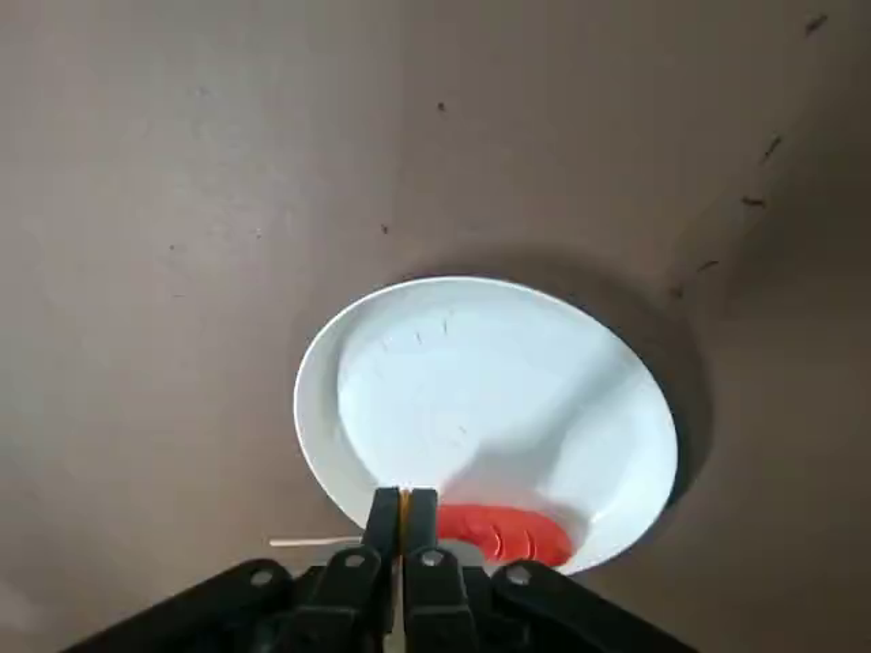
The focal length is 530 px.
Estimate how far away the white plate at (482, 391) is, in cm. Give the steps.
Actual size ≈ 17.9 cm
Opposite edges: (299, 372), (677, 460)
Size in pixels = √((677 − 299)² + (460 − 372)²) = 388 px
Distance = focal length × actual size ÷ size in pixels = 530 × 17.9 ÷ 388 = 24.5 cm
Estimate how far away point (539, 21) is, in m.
0.179
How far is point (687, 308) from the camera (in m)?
0.214
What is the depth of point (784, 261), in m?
0.197
